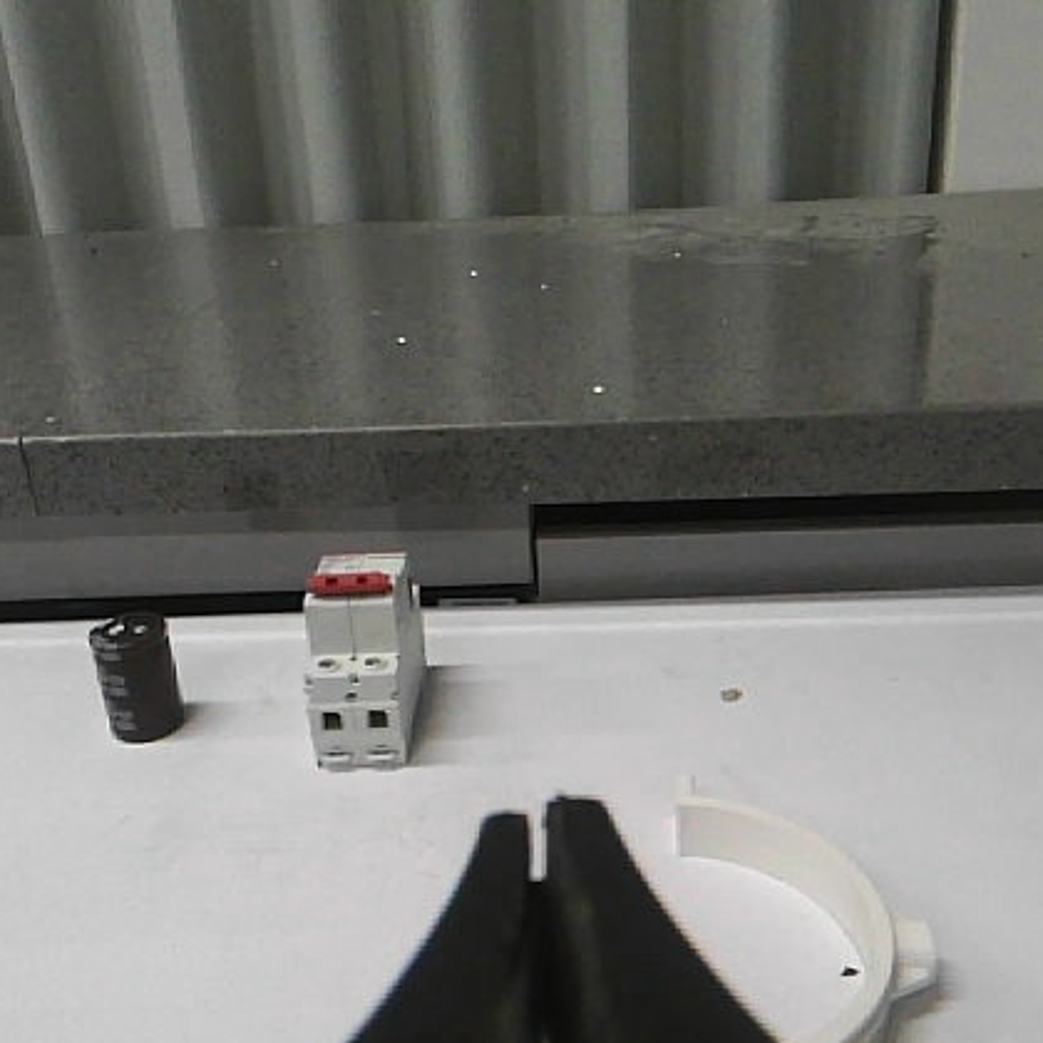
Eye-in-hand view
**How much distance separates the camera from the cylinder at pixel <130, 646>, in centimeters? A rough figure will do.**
48

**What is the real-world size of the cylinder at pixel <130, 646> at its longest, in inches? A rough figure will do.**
2

